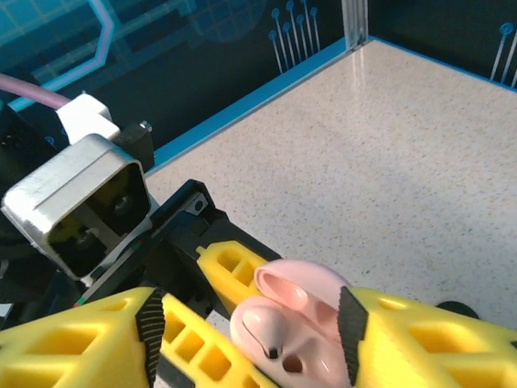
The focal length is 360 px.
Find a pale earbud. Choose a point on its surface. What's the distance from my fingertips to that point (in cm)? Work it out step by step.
Where the fingertips would meet: pixel (250, 305), depth ≈ 9.3 cm
Pale earbud: pixel (264, 323), depth ≈ 12.9 cm
Ahead = object depth - fingertip depth = 12.9 - 9.3 = 3.6 cm
Right of the fingertips ≈ 0.6 cm
Down from the fingertips ≈ 2.0 cm
Straight-line distance = sqrt(ahead^2 + right^2 + down^2) = sqrt(3.6^2 + 0.6^2 + 2.0^2) = 4.2 cm
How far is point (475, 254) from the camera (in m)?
0.43
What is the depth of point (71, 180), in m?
0.12
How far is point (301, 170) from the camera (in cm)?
59.8
